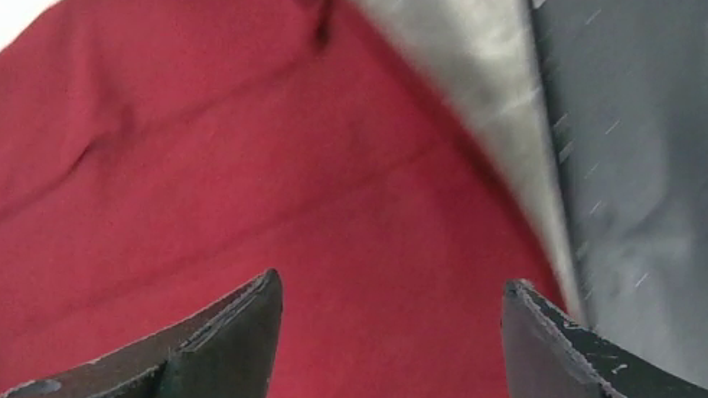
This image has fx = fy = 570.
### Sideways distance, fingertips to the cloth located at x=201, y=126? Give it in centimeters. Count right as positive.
-10.0

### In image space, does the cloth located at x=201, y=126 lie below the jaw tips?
no

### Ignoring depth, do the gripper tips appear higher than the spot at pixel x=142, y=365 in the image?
yes

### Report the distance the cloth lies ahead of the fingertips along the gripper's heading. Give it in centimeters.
13.1

